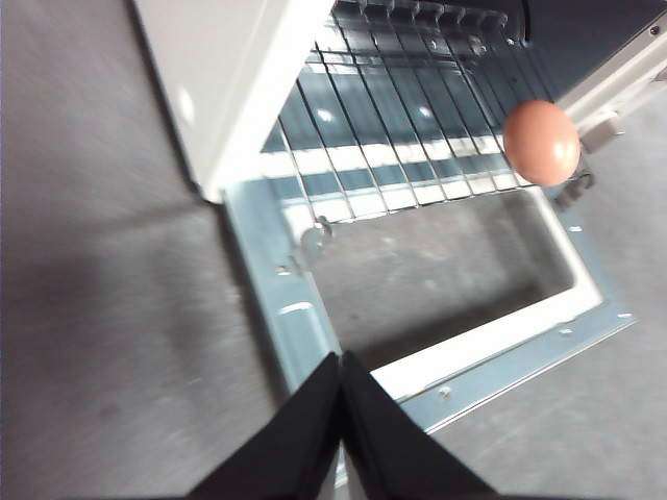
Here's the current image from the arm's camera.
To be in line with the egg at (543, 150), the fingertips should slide 0.145 m right.
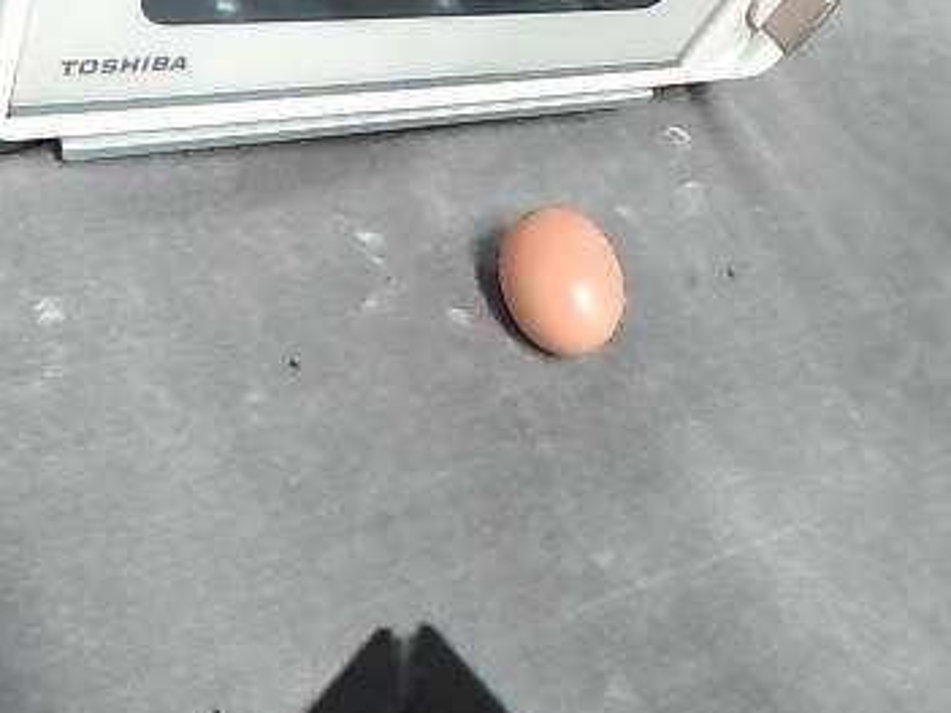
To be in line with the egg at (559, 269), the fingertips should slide 0.055 m right.
